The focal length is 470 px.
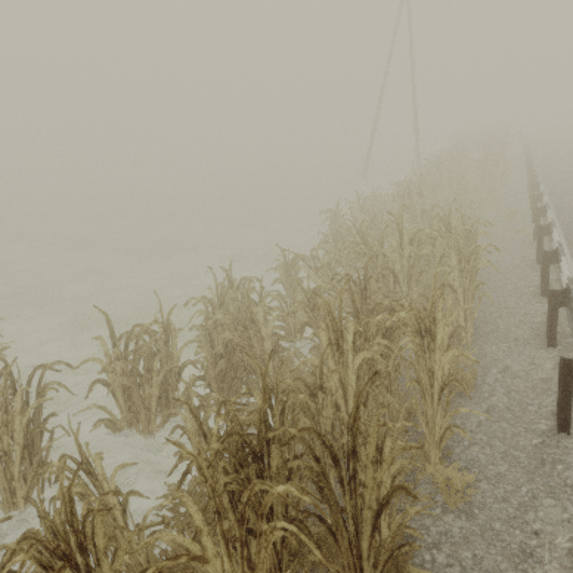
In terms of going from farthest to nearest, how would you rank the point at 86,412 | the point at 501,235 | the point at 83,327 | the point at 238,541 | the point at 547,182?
the point at 547,182, the point at 501,235, the point at 83,327, the point at 86,412, the point at 238,541

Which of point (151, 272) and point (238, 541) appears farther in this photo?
point (151, 272)

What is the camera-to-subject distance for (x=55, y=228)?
26.6 meters

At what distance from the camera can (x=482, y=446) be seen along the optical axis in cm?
495

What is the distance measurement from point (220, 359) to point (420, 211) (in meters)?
7.45

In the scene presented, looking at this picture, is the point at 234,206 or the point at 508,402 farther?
the point at 234,206

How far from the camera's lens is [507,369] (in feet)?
20.5

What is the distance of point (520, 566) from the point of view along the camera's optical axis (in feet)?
12.0

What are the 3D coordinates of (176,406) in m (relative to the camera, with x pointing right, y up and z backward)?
(-1.48, -1.62, -6.73)

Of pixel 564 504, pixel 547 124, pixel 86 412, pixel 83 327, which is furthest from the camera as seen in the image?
pixel 547 124

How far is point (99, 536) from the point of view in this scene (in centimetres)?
289

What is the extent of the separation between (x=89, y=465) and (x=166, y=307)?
860 cm

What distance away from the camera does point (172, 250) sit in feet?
62.4

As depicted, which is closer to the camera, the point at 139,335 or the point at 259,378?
the point at 139,335

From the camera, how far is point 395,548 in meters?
3.29

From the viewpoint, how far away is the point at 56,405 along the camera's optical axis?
8.11 metres

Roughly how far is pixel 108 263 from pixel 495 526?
54.5ft

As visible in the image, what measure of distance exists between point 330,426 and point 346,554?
1.35 m
